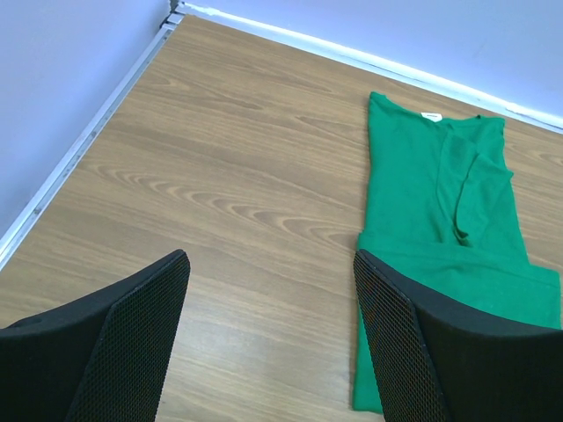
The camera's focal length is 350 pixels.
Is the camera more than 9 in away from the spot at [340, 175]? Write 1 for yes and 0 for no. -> 1
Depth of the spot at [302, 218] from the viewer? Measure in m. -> Maybe 0.416 m.
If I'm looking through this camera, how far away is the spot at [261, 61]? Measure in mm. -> 529 mm, roughly.
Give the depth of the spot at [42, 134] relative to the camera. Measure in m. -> 0.399 m or so.
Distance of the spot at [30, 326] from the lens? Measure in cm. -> Close to 6.9 cm.
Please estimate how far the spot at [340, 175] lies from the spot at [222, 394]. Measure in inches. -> The distance is about 11.4 in.
